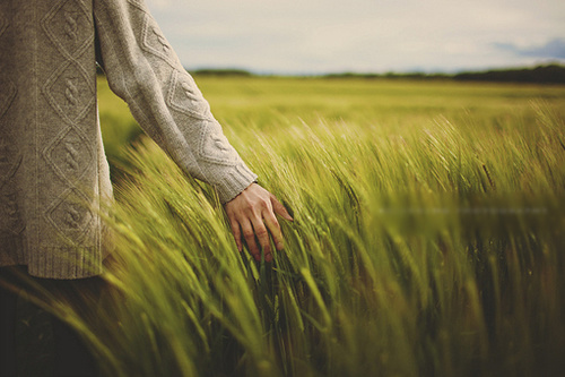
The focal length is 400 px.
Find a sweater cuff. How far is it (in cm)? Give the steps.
Position in the image: (235, 182)
Edge pixels: (219, 197), (249, 169)
Span in pixels = sqrt((249 - 219)^2 + (197 - 169)^2) = 41 px
Actual span ≈ 8.5 cm
Distance = focal length * actual span / span in pixels = 400 * 8.5 / 41 = 82.9 cm
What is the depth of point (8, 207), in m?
0.912
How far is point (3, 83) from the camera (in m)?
0.879
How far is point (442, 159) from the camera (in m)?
1.033
